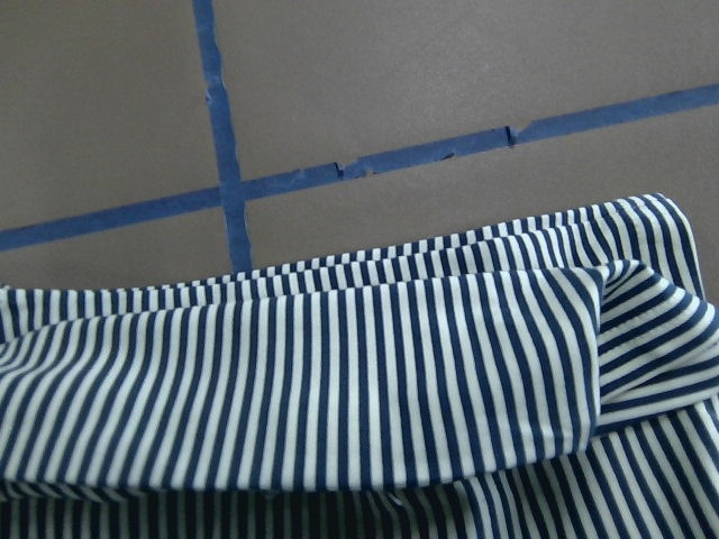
The distance from the camera to the surface at (676,464) is 17.4 cm.
The depth of the surface at (8,508) is 18.5 cm.
The estimated distance from the surface at (273,24) to the surface at (8,508) is 23.6 cm.
